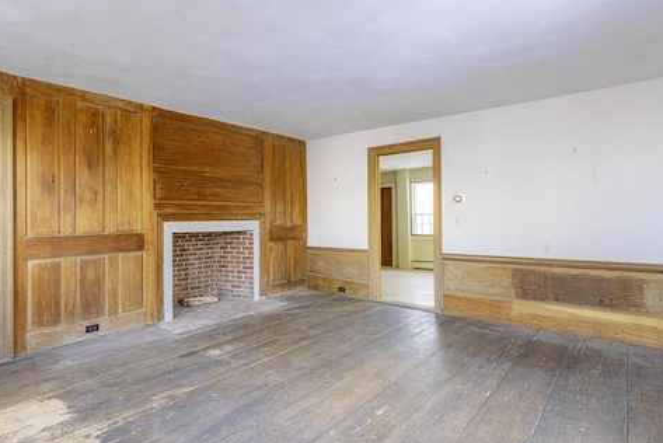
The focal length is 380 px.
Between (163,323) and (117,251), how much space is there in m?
0.98

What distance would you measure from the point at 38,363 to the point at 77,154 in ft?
6.41

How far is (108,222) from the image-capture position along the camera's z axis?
12.5 feet

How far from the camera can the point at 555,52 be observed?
321 centimetres

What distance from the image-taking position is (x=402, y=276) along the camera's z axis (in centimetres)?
822

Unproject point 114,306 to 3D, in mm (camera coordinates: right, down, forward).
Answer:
(-2324, 902, 3843)

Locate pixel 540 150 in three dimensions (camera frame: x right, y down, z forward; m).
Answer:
(2.24, -0.78, 4.50)

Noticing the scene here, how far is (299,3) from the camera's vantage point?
2.26 metres

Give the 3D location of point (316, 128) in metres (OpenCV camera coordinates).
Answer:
(-0.25, -1.34, 5.52)

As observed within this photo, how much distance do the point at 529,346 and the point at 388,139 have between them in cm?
305

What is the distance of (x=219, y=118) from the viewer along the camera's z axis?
4834 mm

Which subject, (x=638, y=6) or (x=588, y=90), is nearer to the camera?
(x=638, y=6)

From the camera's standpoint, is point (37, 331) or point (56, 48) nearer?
point (56, 48)

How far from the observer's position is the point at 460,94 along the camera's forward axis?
4176 mm

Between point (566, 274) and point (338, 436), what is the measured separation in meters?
3.33

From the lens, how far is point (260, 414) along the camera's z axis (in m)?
2.33

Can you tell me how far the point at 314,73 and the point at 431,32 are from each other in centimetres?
107

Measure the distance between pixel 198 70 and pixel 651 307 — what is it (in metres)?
4.69

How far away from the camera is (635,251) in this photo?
4.08 metres

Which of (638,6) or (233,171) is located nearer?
(638,6)

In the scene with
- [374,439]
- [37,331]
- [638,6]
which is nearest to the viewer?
[374,439]

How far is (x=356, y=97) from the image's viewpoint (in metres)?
4.14

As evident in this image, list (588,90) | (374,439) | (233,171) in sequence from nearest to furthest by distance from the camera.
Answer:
1. (374,439)
2. (588,90)
3. (233,171)
